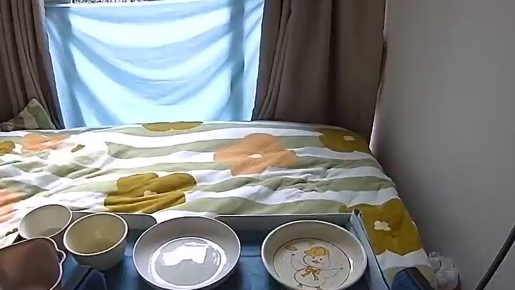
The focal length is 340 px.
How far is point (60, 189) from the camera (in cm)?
102.5
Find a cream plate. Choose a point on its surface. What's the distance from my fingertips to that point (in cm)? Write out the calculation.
Where the fingertips would meet: pixel (249, 266), depth ≈ 12.9 cm
Cream plate: pixel (185, 254), depth ≈ 55.8 cm
Ahead = object depth - fingertip depth = 55.8 - 12.9 = 42.9 cm
Right of the fingertips ≈ -10.4 cm
Down from the fingertips ≈ 10.2 cm
Total distance = √(ahead² + right² + down²) = √(42.9² + (-10.4)² + 10.2²) = 45.3 cm
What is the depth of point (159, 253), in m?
0.559
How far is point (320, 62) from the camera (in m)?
1.430
